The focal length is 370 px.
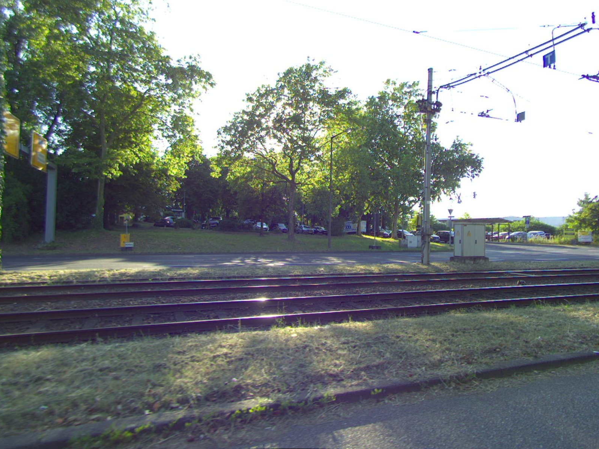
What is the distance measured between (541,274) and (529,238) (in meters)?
46.1

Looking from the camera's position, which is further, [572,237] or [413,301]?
[572,237]

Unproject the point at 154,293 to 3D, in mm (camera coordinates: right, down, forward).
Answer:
(-3332, 1518, 8412)

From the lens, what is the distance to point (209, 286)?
10028mm

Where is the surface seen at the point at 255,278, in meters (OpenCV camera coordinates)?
(-1.30, 1.54, 10.88)

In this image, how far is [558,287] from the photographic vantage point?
10.5m

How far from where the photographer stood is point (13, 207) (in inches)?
999

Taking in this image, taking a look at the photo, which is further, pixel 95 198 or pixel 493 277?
pixel 95 198

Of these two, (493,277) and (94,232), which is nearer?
(493,277)

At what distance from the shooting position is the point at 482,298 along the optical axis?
28.7ft

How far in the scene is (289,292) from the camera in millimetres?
8780

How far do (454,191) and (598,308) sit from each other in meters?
40.6

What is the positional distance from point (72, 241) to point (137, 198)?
9.69 m

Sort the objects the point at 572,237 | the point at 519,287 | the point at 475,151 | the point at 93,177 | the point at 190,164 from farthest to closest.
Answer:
the point at 190,164
the point at 572,237
the point at 475,151
the point at 93,177
the point at 519,287

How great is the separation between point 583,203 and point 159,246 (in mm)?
57453

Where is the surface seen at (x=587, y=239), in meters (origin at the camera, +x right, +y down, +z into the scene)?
(39.75, 2.04, 51.43)

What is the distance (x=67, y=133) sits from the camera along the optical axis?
1361 inches

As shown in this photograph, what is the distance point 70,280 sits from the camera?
31.9 feet

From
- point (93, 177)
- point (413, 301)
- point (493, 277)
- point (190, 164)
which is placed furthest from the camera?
point (190, 164)

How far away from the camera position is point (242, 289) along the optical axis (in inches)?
362

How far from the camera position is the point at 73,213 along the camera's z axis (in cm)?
2965

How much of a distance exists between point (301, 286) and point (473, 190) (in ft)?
137

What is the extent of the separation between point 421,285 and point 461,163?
38.5m
